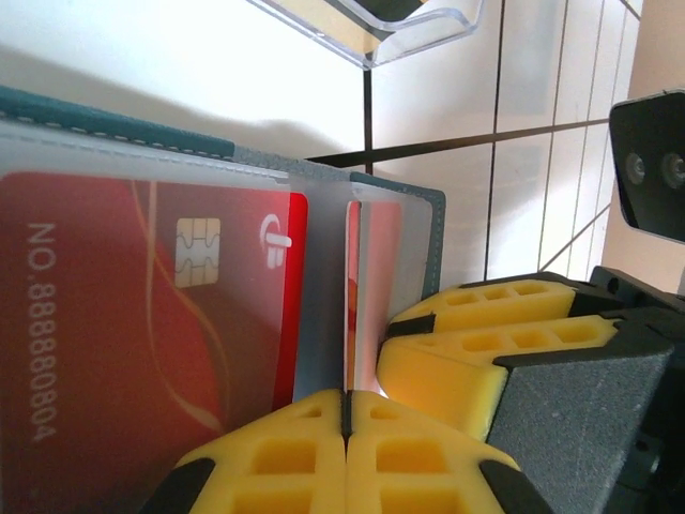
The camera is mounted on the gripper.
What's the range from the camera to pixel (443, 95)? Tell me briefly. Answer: The distance between the lens and pixel (443, 95) is 15.6 cm.
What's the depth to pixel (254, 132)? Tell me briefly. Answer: Pixel (254, 132) appears at a camera distance of 9.4 cm.
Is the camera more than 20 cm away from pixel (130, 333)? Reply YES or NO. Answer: NO
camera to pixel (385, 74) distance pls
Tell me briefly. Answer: Pixel (385, 74) sits 12.7 cm from the camera.
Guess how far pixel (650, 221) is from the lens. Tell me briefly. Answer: Looking through the camera, pixel (650, 221) is about 13.5 cm away.
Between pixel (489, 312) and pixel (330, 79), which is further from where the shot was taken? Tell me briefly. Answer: As for pixel (330, 79) and pixel (489, 312), the farther away is pixel (489, 312).
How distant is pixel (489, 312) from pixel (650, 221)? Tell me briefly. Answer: distance from pixel (650, 221) to pixel (489, 312) is roughly 5.9 cm
